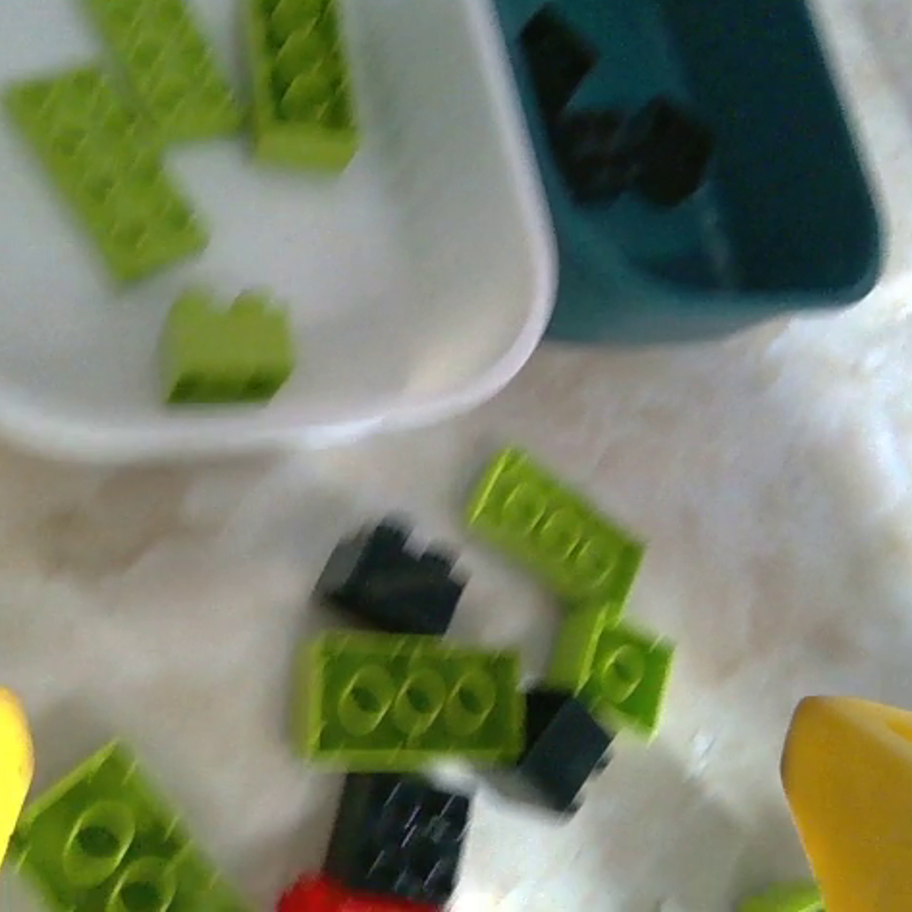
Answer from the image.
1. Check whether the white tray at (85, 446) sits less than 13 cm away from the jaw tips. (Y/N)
Y
